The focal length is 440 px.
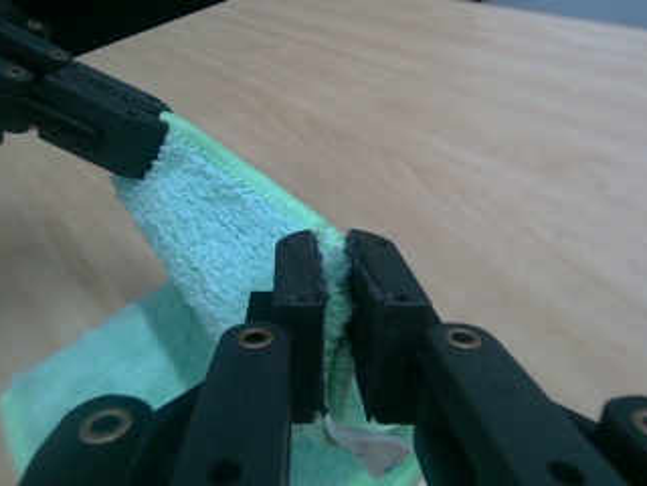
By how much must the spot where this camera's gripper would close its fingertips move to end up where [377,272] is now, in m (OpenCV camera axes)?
(0.009, -0.001, -0.029)

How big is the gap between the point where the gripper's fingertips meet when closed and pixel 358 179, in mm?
153

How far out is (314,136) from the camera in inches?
11.63

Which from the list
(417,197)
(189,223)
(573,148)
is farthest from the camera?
(573,148)

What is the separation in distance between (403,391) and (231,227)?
0.207ft

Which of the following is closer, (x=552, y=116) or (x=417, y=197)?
(x=417, y=197)

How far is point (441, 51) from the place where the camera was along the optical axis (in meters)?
0.375

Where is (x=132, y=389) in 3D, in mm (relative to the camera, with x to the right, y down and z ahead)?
(-77, 59, 171)

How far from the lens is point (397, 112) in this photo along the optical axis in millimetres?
309

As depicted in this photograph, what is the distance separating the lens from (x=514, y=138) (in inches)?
10.84

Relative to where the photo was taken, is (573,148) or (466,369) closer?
(466,369)

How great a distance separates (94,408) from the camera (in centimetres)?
5.5

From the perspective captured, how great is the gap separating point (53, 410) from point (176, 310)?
0.201ft

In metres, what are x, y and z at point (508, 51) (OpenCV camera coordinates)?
(0.149, -0.155, 0.364)

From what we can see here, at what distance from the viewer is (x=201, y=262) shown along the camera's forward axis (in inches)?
4.84

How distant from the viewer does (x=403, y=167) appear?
10.35 inches

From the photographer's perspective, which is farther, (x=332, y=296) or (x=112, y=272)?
(x=112, y=272)

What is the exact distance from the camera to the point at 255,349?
6.5 centimetres

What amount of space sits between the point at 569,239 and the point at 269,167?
16.7 centimetres

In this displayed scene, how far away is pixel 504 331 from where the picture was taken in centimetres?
18.0

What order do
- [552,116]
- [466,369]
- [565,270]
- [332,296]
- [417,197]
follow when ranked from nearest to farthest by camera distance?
[466,369] → [332,296] → [565,270] → [417,197] → [552,116]

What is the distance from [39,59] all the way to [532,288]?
0.696ft

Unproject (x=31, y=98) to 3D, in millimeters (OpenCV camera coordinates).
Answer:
(-94, -47, 135)

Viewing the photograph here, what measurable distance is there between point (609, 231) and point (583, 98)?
0.133 m

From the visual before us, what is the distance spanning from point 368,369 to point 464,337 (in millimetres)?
19

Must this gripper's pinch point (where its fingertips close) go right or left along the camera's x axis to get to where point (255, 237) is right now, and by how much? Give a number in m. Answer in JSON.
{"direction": "left", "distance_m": 0.018}

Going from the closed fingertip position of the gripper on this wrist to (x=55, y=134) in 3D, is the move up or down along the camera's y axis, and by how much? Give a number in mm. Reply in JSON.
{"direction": "up", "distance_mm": 43}
